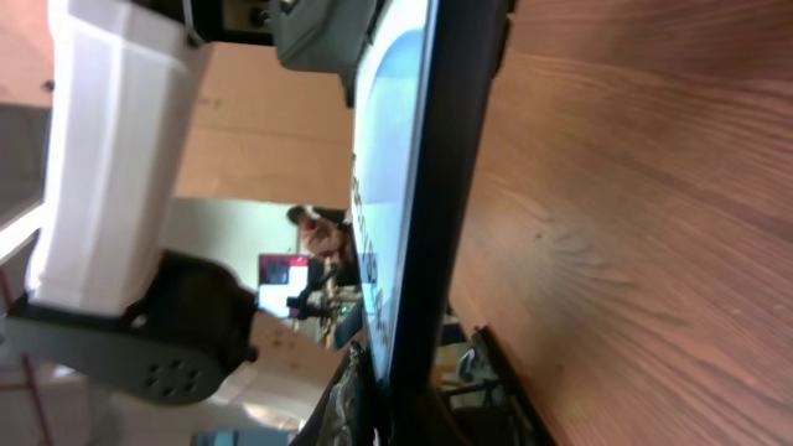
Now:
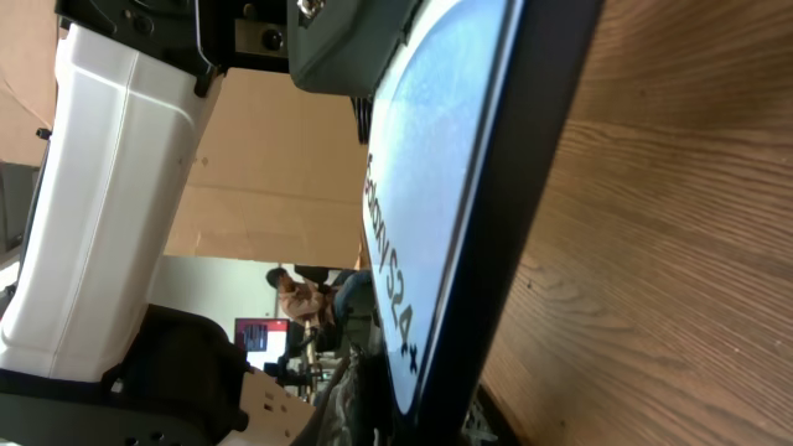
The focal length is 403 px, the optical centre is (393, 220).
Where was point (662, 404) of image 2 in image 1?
[656, 357]
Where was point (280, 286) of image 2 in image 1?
[301, 224]
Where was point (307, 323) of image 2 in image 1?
[328, 260]
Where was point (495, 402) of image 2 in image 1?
[499, 344]
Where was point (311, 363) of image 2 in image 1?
[331, 297]
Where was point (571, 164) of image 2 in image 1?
[590, 112]
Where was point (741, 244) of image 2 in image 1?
[756, 206]
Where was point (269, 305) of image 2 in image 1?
[291, 241]
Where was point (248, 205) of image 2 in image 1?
[262, 147]
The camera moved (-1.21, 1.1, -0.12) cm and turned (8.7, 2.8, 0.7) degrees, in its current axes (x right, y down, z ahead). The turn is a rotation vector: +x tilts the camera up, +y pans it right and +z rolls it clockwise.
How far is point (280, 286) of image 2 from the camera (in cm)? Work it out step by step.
In image 1: (301, 224)
Lens distortion: small
Without the rotation = (301, 224) rotated by (-8.7, -2.8, -0.7) degrees = (279, 288)
Disparity in y = 288 - 286 = 2 px, too small to triangulate
Depth by eye ≈ 315.3 cm
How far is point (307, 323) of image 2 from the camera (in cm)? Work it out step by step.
In image 1: (328, 260)
Lens distortion: small
Without the rotation = (328, 260) rotated by (-8.7, -2.8, -0.7) degrees = (306, 325)
Disparity in y = 325 - 323 = 2 px, too small to triangulate
Depth by eye ≈ 301.3 cm
